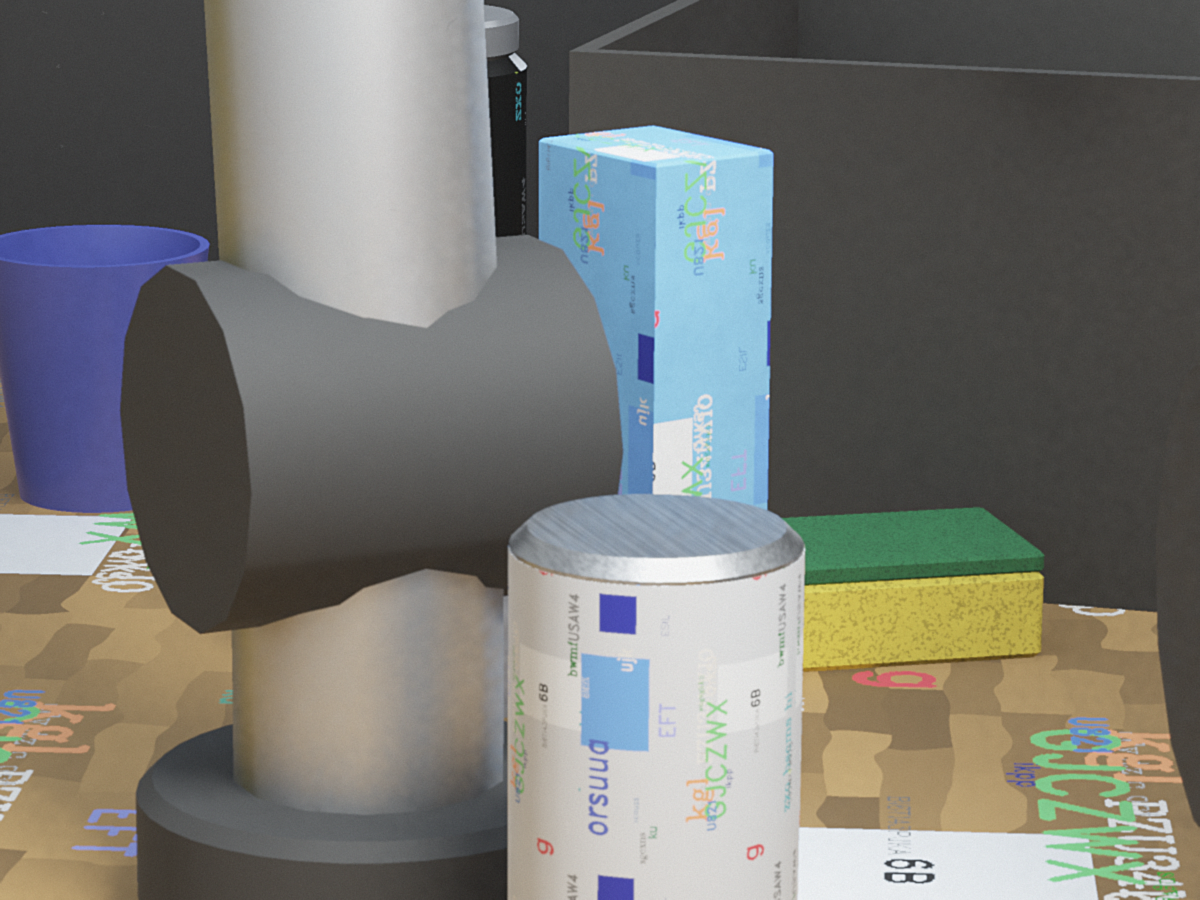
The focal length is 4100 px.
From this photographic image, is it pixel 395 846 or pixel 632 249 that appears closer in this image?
pixel 395 846

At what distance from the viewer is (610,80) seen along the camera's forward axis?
51.51 inches

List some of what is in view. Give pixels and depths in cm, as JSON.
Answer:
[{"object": "cup", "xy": [74, 353], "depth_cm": 139.2}]

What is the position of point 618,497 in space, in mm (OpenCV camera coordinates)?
(4, 11, 939)

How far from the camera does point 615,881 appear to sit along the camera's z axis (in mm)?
901

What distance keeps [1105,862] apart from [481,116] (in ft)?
0.851

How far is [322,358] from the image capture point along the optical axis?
0.955 metres

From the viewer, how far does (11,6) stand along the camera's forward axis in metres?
1.844

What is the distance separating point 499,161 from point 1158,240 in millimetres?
346

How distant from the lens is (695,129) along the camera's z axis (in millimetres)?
1304

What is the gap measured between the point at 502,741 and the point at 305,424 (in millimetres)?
110

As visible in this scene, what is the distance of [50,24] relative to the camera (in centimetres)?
184.5

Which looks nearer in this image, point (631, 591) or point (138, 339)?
point (631, 591)

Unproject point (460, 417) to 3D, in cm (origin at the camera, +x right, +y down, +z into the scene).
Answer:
(-3.3, -0.8, 96.5)

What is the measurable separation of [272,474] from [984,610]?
0.353 meters

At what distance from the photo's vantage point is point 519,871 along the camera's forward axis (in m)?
0.920

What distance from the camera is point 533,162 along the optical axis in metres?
1.844

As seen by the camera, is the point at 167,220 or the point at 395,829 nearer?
the point at 395,829
